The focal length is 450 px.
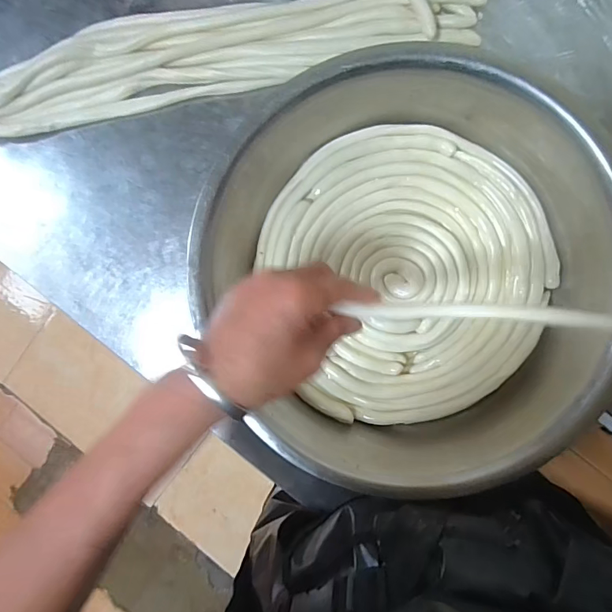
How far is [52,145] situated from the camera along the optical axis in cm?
51.3

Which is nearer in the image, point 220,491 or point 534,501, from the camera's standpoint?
point 534,501

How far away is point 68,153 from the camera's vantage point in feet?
1.668

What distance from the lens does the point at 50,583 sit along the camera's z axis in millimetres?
236

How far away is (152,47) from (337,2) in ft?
0.659

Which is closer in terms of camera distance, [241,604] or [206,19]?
[241,604]

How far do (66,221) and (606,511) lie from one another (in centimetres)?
146.1

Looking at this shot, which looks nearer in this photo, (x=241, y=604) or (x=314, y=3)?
(x=241, y=604)

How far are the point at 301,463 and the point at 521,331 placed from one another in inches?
9.16

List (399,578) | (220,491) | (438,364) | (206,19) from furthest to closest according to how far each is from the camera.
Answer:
(220,491)
(206,19)
(438,364)
(399,578)

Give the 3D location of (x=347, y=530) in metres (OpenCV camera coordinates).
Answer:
(0.032, 0.176, 0.351)

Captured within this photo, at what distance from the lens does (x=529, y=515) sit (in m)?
0.338

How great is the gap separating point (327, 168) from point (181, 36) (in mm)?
223

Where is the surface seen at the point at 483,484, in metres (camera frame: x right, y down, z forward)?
(0.137, 0.138, 0.347)

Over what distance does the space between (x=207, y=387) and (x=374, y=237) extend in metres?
0.231

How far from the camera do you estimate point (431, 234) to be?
16.58 inches

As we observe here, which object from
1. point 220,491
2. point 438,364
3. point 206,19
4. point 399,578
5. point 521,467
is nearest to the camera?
point 399,578

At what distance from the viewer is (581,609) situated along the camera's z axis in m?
0.273

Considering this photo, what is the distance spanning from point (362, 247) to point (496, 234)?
12.5 centimetres

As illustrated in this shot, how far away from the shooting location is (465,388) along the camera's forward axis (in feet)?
1.387

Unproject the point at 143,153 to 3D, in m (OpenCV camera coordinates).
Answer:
(-0.182, -0.171, 0.501)

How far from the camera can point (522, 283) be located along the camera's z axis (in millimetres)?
416

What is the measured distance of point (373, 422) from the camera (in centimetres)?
43.4
